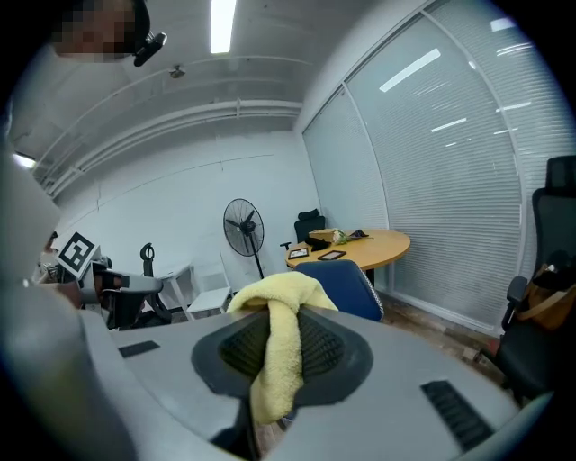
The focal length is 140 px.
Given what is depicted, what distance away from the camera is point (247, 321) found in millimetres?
73

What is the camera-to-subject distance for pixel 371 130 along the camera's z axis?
3.083 feet

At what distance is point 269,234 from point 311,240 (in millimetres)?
1075

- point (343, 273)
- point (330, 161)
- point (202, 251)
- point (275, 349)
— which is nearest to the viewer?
point (275, 349)

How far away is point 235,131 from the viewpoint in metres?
1.820

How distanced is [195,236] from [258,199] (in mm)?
1085

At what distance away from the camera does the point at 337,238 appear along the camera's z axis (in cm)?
102.7

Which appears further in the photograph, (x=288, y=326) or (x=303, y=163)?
(x=303, y=163)

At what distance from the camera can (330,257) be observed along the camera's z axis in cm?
76.9

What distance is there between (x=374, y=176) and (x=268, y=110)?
5.865 ft

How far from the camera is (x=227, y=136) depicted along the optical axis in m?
1.785

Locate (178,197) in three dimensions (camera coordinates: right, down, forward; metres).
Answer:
(-1.586, -0.536, 1.620)

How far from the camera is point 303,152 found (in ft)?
6.700

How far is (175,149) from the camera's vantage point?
152.8cm

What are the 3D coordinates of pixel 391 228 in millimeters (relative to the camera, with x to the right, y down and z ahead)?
(961, -58, 1076)

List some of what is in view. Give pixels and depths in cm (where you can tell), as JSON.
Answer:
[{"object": "chair", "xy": [350, 284], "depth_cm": 49.7}, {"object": "cloth", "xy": [276, 356]}]

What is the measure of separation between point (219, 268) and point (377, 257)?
1.465m
